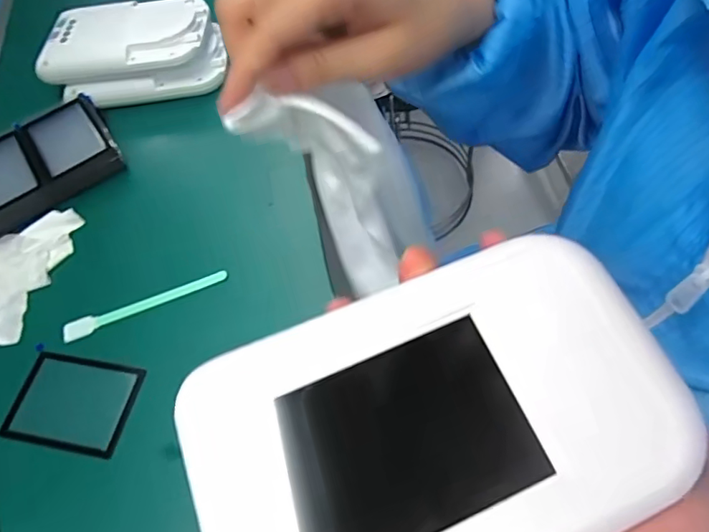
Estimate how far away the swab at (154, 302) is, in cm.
38.9
